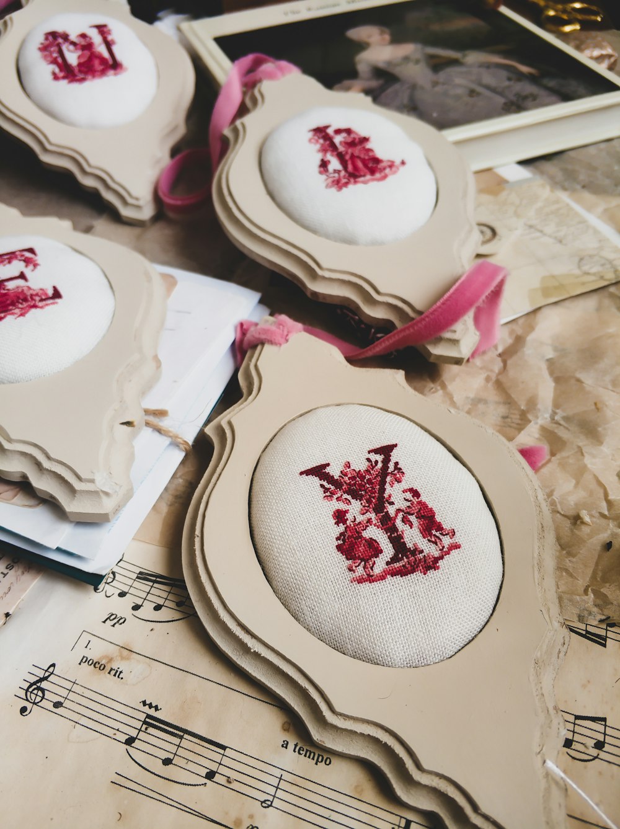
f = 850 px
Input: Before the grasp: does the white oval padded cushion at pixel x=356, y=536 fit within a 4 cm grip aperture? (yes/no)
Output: no
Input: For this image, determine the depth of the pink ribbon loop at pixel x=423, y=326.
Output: 20.1 cm
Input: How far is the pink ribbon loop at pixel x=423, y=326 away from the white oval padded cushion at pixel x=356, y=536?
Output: 5.7 cm
